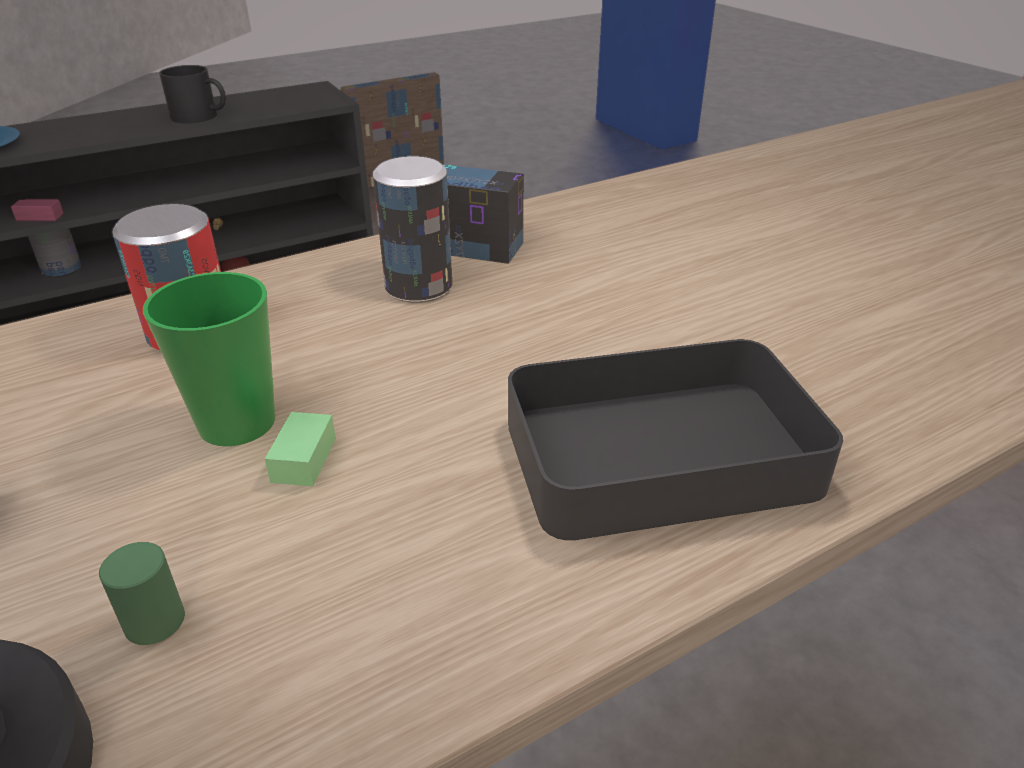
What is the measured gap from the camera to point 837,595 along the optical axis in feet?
4.850

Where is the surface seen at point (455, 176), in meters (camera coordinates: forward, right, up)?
(0.822, -0.058, 0.211)

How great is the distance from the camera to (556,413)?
0.624m

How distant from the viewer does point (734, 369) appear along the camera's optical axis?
64.6cm

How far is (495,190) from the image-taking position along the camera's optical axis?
31.21 inches

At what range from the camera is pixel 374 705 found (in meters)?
0.424

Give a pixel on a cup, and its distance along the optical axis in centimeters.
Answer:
(219, 354), 54.2 centimeters

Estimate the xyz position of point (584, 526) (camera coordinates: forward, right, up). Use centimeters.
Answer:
(51.4, 4.6, -9.1)

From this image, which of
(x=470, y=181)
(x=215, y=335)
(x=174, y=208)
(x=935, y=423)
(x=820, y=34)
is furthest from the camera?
(x=820, y=34)

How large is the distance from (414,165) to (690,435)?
13.63 inches

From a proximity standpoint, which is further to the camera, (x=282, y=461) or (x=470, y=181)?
(x=470, y=181)

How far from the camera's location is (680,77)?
326.3 cm

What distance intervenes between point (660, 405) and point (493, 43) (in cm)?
481.7

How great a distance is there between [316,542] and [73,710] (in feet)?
0.544

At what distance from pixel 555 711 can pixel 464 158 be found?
3.108m

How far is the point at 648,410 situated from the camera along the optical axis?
62.6 cm

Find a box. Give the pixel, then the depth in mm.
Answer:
(485, 213), 810 mm

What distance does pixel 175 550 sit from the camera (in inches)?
20.21

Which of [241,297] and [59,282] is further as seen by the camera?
[59,282]
